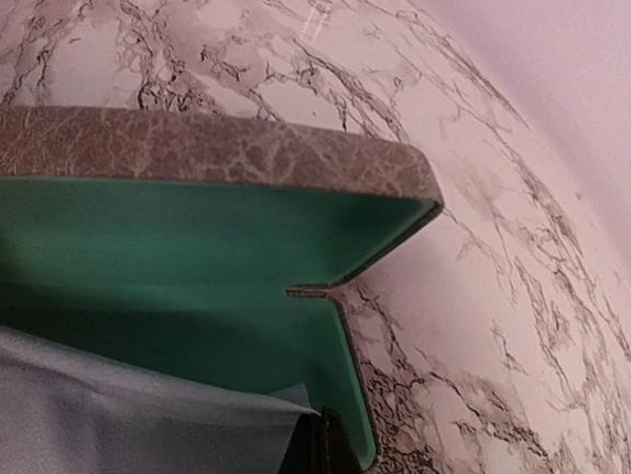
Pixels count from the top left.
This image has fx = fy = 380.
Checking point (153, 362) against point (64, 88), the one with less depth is point (153, 362).
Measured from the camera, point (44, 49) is 15.7 cm away.
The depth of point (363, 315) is 15.9 cm.
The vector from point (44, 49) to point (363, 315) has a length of 22.1 cm.
